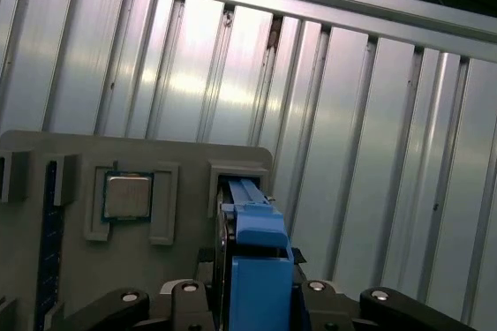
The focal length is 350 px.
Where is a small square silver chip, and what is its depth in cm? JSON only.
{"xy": [127, 190], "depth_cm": 25.6}
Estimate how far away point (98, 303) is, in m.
0.100
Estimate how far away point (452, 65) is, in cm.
28.9
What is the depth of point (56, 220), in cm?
25.3
